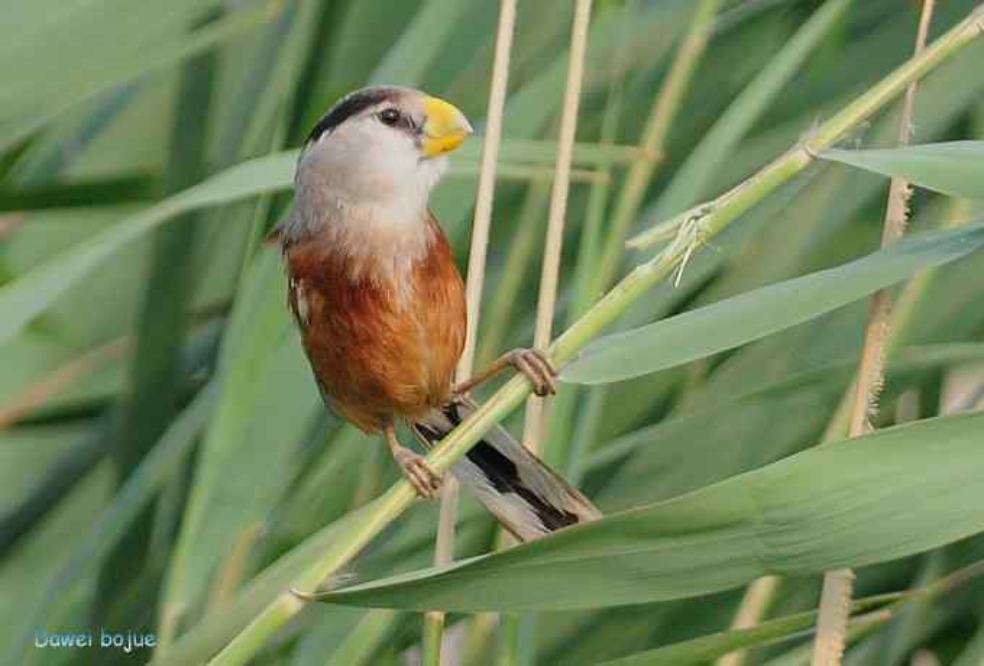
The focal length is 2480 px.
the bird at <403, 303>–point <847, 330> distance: 4.8 inches.
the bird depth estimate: 26.8 inches.
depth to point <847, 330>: 26.5 inches.
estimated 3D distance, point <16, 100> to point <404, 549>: 6.2 inches.
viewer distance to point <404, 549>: 26.4 inches.
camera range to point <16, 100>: 24.9 inches.
